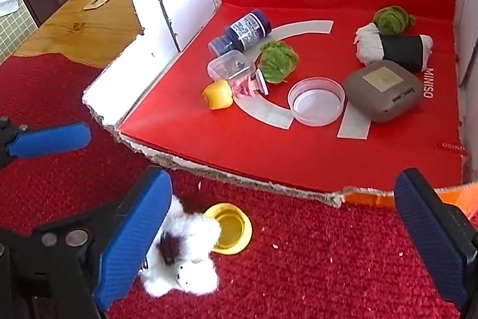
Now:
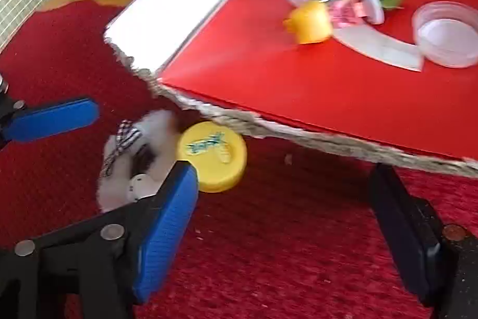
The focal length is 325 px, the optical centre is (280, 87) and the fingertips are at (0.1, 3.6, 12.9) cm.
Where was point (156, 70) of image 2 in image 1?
[116, 123]
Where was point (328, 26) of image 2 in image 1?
[230, 97]
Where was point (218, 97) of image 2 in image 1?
[156, 144]
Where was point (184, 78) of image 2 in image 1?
[135, 130]
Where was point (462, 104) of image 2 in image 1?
[312, 151]
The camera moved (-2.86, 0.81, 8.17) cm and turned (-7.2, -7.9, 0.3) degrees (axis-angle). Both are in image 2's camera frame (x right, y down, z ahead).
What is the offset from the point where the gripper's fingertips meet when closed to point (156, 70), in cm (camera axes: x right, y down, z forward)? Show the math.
Same point in image 1: (116, 123)
Lens distortion: too large to triangulate
Depth ~ 18.7 cm
Right of the camera ~ -7.6 cm
Down from the camera ~ -1.0 cm
Offset = (right, down, depth) - fingertips = (-7.6, -1.0, 18.7) - (0.1, 3.6, 12.9) = (-7.7, -4.6, 5.8) cm
Would the fingertips close on that exact spot? no
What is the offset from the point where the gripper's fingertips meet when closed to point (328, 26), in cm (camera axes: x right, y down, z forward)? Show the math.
Same point in image 1: (230, 97)
Lens distortion: small
With the camera's turn undone = (230, 97) rotated by (7.2, 7.9, -0.3) degrees = (275, 56)
Shift in x = 275 - 328 = -53 px
Pixels from centre = 275 - 280 = -5 px
Depth = (focal length * move right - pixels from centre * move ahead) / shift = (325 * (-2.86) - (-5) * 8.17) / (-53) = (-929.5 - (-40.85)) / (-53) = -888.65 / (-53) = 16.8 cm
Right of the camera = (x - centre x) * depth / focal length = (328 - 280) * 16.8 / 325 = 2.5 cm
Down from the camera = (y - centre y) * depth / focal length = (26 - 87) * 16.8 / 325 = -3.2 cm
Offset = (right, down, depth) - fingertips = (2.5, -3.2, 16.8) - (0.1, 3.6, 12.9) = (2.4, -6.8, 3.9) cm
Would the fingertips close on that exact spot? no
